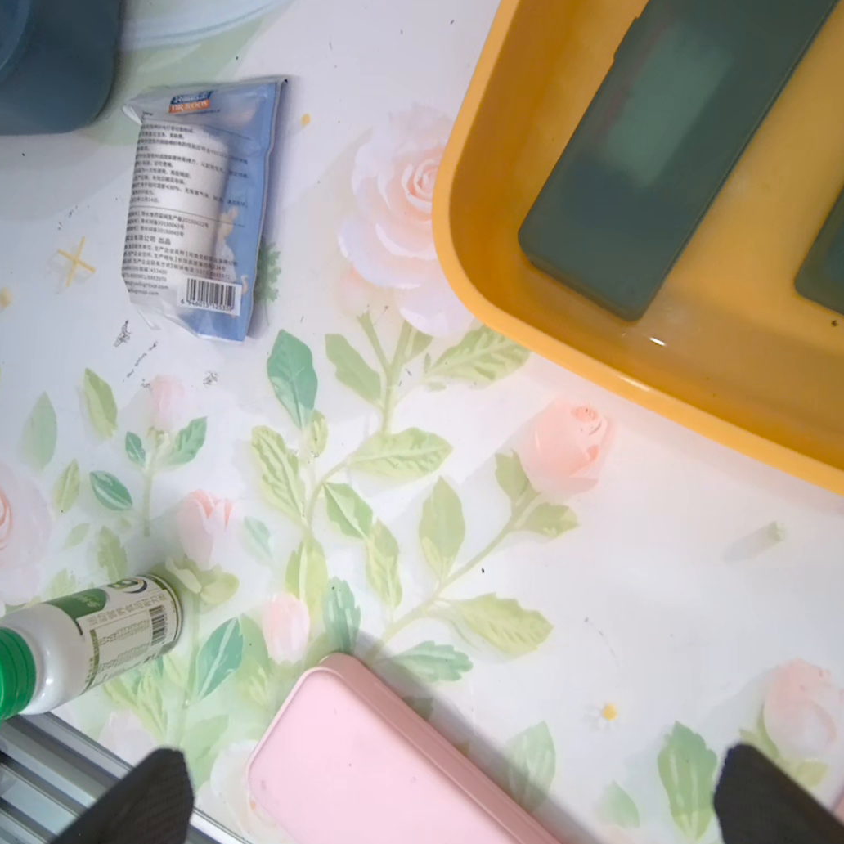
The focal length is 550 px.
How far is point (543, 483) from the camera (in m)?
0.29
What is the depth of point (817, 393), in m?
0.25
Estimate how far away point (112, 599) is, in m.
0.30
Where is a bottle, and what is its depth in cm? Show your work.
Location: (64, 644)
Opposite edges: (40, 603), (81, 693)
Size in the image = sqrt((81 - 40)^2 + (693 - 603)^2) = 99 px
Actual size: about 4.7 cm
Distance = focal length * actual size / size in the image = 550 * 4.7 / 99 = 26.1 cm
